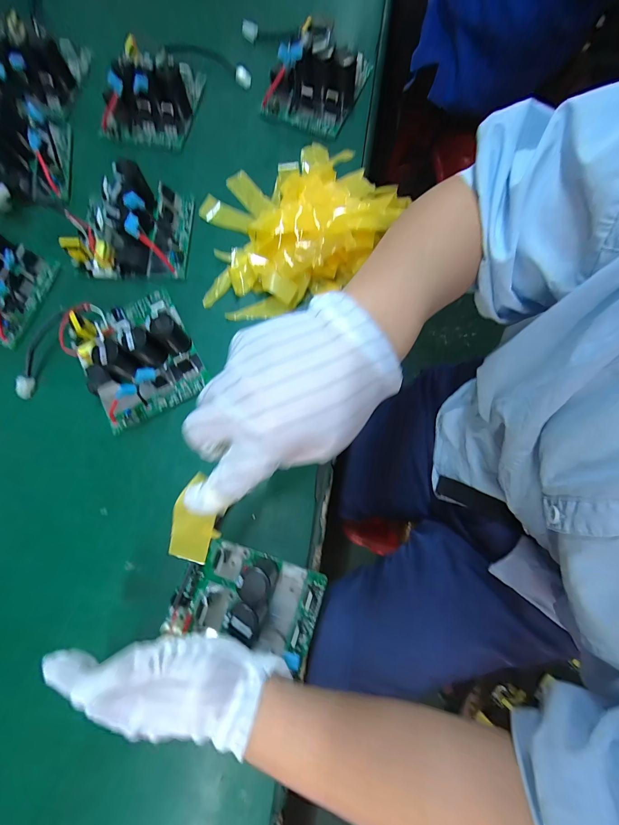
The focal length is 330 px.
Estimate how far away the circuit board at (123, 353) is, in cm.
36.4
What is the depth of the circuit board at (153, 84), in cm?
44.4
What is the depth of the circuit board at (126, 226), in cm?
39.9
